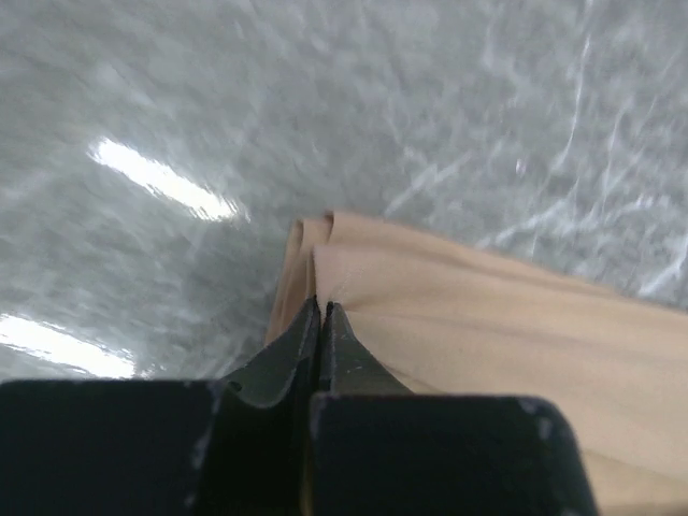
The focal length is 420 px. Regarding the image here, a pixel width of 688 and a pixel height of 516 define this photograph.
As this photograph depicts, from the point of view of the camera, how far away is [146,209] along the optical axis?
0.563 feet

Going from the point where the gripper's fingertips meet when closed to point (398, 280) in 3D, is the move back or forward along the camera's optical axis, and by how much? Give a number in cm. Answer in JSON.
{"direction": "forward", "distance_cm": 5.4}

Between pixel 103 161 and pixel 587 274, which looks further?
pixel 587 274

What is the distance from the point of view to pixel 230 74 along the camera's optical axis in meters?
0.180

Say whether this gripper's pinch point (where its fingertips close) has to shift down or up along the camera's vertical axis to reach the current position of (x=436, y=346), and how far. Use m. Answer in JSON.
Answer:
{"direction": "down", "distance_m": 0.026}

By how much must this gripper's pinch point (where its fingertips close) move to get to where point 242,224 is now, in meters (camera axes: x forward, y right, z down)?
(0.035, -0.038, -0.034)

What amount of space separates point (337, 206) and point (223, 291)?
6.5cm

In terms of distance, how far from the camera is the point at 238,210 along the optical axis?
0.184 metres

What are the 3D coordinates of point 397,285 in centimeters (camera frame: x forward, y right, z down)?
(20.4, 2.6, 1.2)

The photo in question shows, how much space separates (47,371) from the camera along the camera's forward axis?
0.532 feet

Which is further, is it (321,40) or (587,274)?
(587,274)

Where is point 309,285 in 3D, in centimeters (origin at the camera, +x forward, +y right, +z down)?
(19.1, -1.5, 1.1)

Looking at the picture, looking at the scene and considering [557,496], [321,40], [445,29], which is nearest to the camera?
[557,496]

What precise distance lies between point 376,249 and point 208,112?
0.096 meters

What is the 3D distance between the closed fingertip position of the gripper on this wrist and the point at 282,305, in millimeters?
47

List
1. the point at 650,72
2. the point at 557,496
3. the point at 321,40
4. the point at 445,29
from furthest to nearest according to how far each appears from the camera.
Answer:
1. the point at 650,72
2. the point at 445,29
3. the point at 321,40
4. the point at 557,496

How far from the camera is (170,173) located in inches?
6.85

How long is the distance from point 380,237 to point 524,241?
0.296ft

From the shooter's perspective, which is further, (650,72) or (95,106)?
(650,72)

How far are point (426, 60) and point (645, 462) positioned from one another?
272mm

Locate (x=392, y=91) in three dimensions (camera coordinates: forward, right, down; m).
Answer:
(0.206, 0.025, -0.083)

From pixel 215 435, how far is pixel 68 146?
16.9 centimetres

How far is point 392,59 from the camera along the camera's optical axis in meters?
0.205

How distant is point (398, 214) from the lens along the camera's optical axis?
0.687 ft

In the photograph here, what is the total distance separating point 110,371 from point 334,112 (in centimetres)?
14.8

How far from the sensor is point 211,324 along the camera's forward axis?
182 mm

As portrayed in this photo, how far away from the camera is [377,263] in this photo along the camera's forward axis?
200 millimetres
